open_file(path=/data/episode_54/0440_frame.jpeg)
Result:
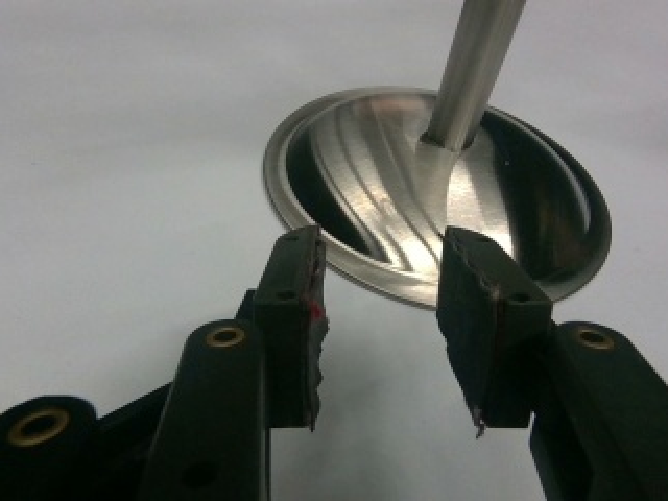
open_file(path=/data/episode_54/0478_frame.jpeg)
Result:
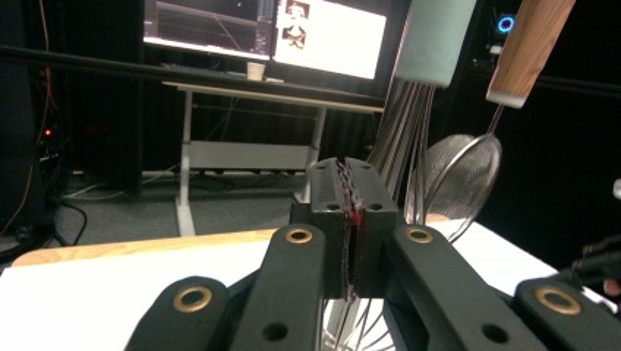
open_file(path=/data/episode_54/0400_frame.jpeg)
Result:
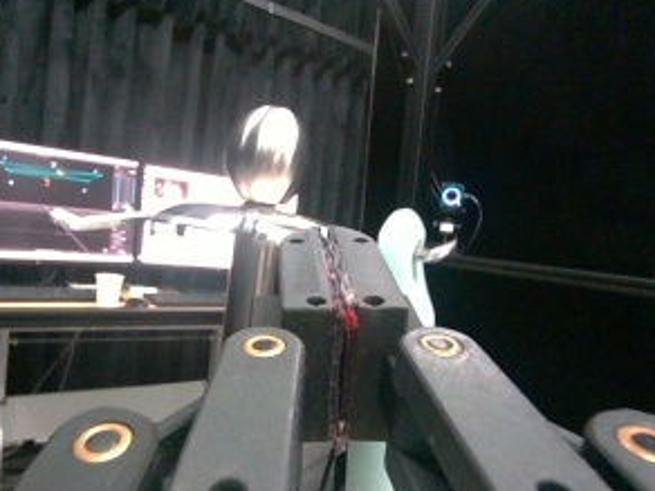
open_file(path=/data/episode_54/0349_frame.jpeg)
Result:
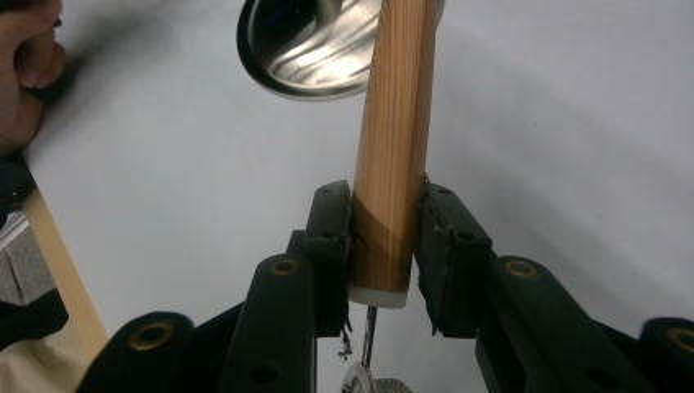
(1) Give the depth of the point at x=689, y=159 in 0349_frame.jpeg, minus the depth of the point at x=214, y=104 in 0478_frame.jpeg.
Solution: -1661 millimetres
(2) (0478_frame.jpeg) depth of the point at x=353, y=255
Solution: approx. 85 millimetres
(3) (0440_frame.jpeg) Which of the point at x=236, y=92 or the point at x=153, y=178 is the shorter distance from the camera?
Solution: the point at x=153, y=178
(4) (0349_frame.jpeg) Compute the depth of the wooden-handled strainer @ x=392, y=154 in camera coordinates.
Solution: approx. 94 millimetres
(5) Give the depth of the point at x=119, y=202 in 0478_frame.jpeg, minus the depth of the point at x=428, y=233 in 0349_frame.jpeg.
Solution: 1618 millimetres
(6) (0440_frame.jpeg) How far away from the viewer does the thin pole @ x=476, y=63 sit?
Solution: approx. 156 millimetres
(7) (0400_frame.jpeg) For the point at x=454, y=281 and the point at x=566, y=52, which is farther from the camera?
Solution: the point at x=454, y=281
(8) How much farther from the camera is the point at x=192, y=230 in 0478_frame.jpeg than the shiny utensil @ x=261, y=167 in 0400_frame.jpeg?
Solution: 1370 millimetres
